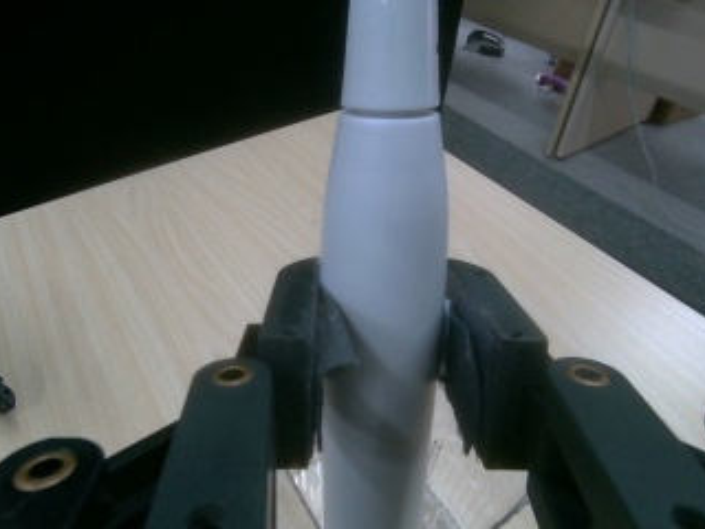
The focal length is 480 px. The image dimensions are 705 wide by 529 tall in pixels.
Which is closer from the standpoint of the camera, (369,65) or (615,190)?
(369,65)

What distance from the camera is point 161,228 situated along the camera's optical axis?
0.48m

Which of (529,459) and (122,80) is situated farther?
(122,80)

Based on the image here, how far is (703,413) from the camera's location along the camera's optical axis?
0.35 m

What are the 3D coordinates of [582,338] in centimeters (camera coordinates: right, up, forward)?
(18.6, -6.0, 39.3)

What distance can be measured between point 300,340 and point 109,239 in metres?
0.46

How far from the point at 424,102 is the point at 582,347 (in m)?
0.36

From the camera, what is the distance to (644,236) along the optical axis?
1.46 meters

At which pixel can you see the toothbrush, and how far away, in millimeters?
[384,221], 83 millimeters

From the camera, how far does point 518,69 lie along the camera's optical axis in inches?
90.83

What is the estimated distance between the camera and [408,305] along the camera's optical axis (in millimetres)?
88

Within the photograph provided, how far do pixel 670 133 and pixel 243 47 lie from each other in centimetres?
188.0

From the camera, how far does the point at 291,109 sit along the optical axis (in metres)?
0.71

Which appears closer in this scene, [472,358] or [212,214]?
[472,358]

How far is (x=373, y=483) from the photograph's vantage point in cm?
10.5

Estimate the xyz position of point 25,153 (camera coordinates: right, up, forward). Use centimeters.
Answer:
(-38.5, 13.1, 54.7)

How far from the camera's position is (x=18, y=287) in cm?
41.8

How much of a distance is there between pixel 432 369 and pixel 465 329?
0.01 metres
